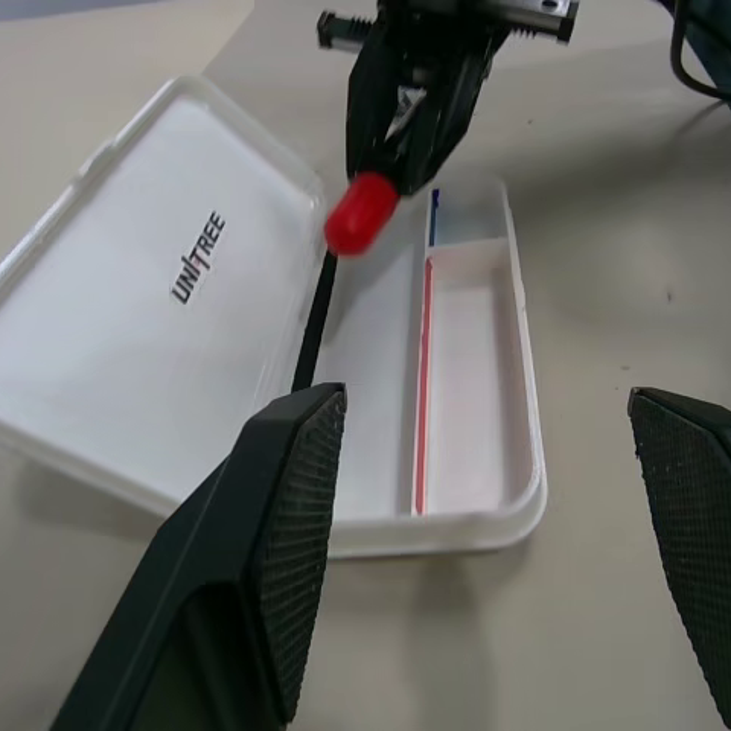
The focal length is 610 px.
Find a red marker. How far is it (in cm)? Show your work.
Location: (369, 201)
Endpoints: (340, 202), (379, 228)
Span in pixels = √((379 - 340)² + (228 - 202)²) = 47 px
Actual span ≈ 1.6 cm
Depth = focal length · actual span / span in pixels = 610 · 1.6 / 47 = 20.8 cm
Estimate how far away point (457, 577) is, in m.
0.174
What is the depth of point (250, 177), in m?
0.265
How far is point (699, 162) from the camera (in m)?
0.314
